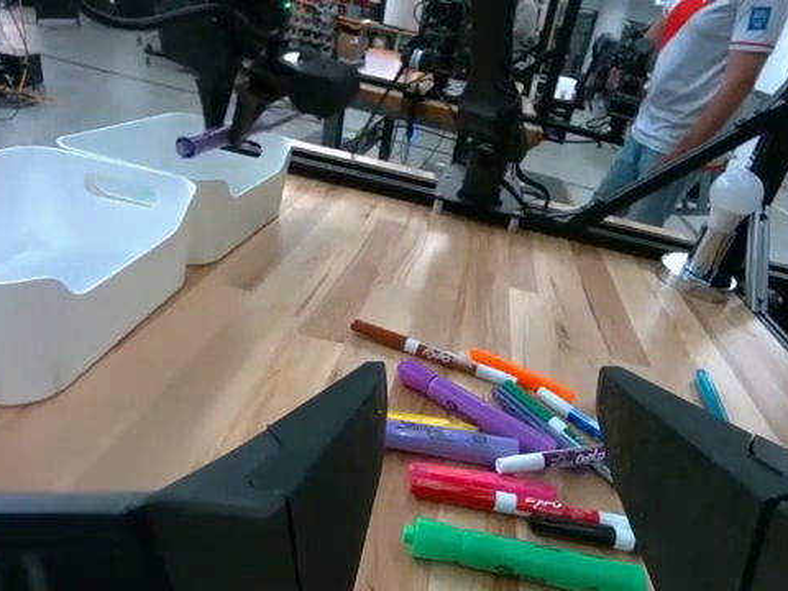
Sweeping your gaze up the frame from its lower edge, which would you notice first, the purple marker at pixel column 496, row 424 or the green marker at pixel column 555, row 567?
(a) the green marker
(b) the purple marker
(a)
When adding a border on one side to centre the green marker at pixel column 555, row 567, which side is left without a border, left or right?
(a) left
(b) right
(a)
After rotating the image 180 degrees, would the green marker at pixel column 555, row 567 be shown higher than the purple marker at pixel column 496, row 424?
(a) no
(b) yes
(b)
